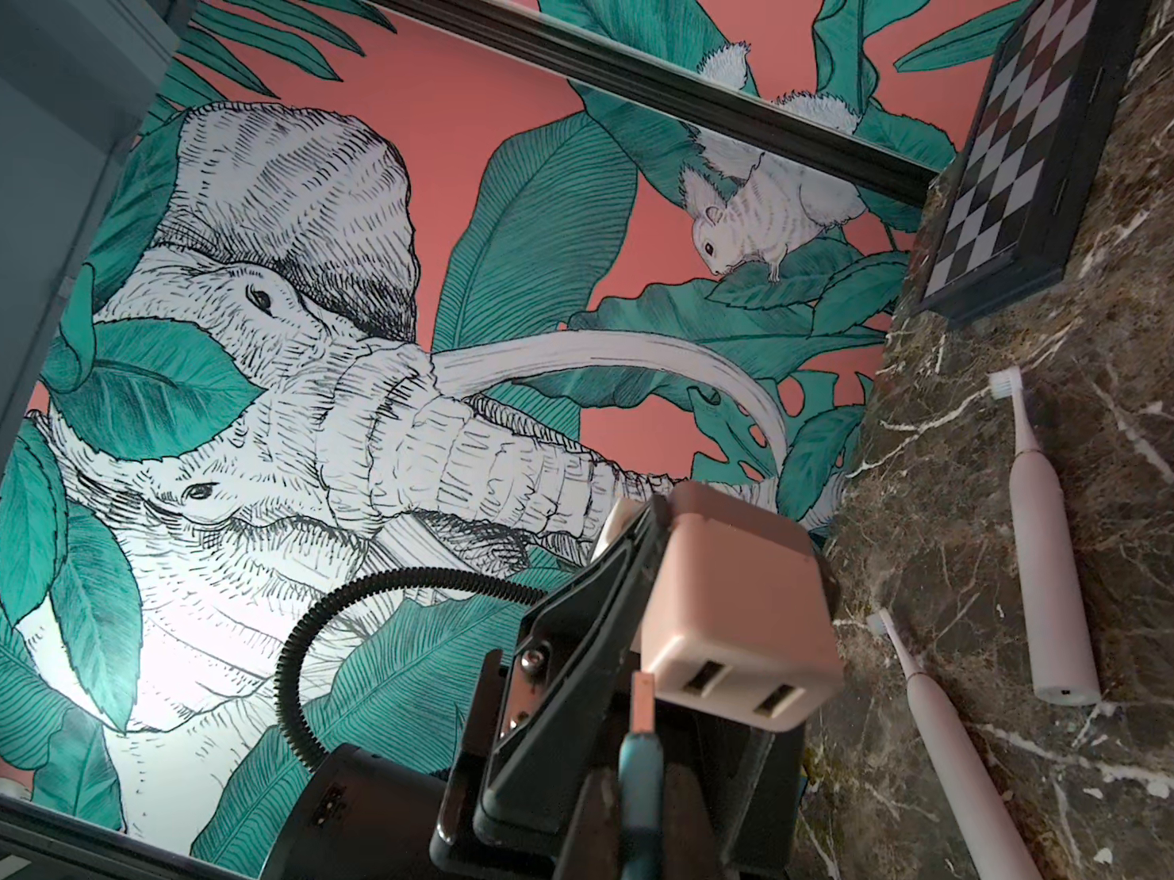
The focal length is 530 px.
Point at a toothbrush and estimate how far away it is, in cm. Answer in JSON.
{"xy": [1064, 679], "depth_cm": 24.3}
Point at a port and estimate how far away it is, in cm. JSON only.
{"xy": [784, 695], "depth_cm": 12.1}
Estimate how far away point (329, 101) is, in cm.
64.8
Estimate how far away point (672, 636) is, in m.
0.109
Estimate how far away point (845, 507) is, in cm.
58.0
